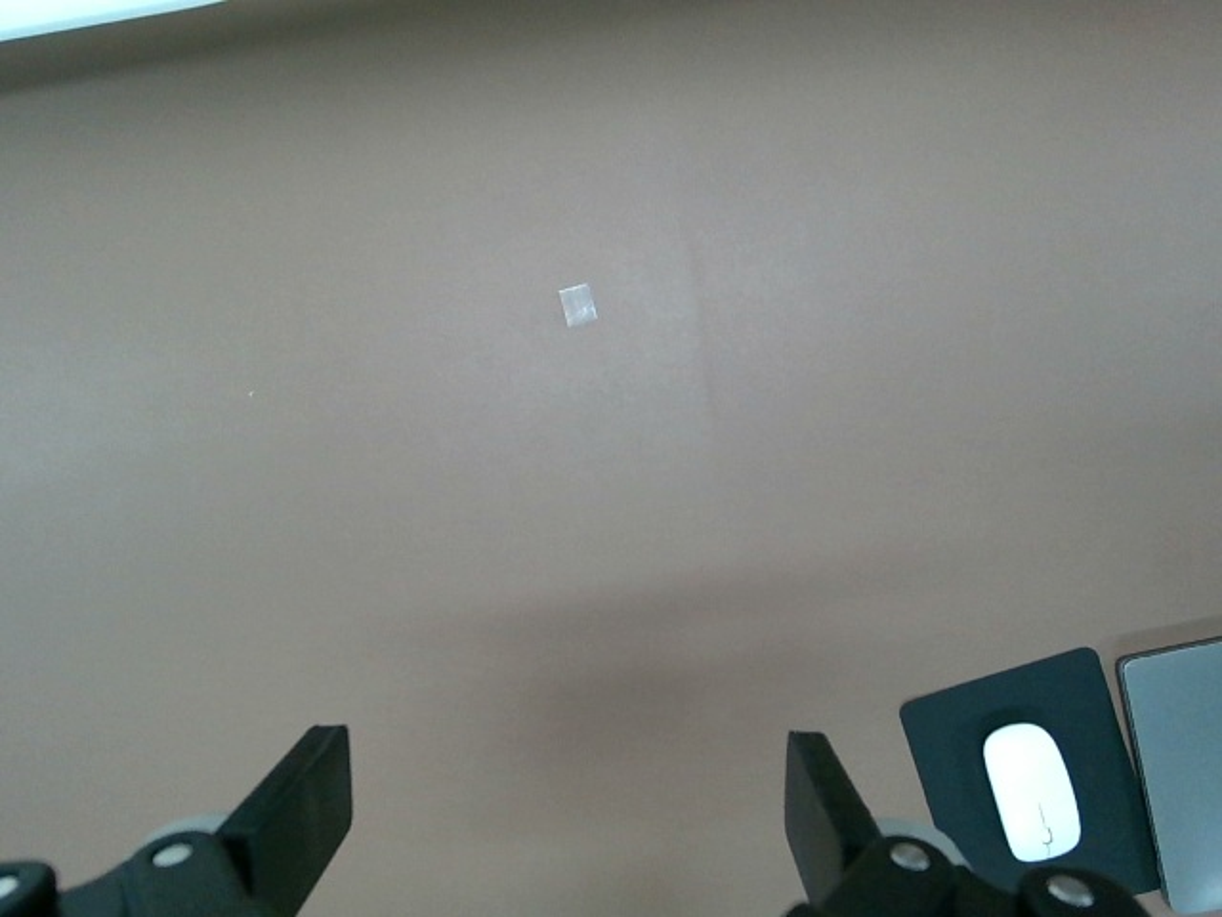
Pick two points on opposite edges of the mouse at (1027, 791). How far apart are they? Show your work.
Physical span ≈ 5.8 cm
Edges: (996, 803), (1068, 778)
Span in pixels = sqrt((1068 - 996)^2 + (803 - 778)^2) = 76 px
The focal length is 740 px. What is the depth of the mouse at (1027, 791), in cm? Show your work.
Depth = focal length * physical span / span in pixels = 740 * 5.8 / 76 = 56.5 cm
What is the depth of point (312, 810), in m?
0.13
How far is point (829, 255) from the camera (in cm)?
57.5
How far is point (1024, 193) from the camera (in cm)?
56.4
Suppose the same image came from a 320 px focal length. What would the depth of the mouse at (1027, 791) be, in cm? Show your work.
Depth = focal length * physical span / span in pixels = 320 * 5.8 / 76 = 24.4 cm
